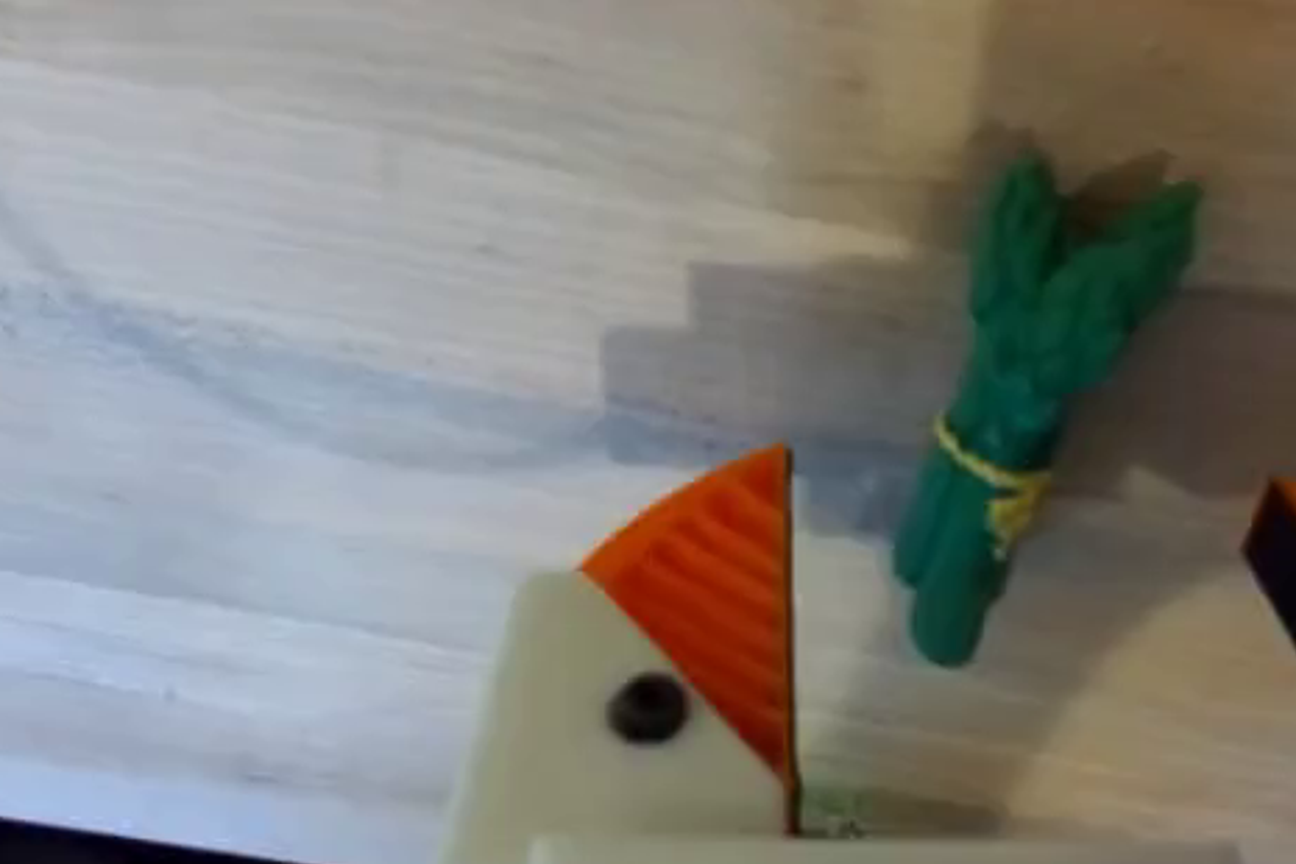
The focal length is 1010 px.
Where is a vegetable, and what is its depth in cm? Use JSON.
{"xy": [1032, 399], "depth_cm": 17.2}
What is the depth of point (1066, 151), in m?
0.17
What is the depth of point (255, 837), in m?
0.33
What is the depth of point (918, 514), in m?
0.20
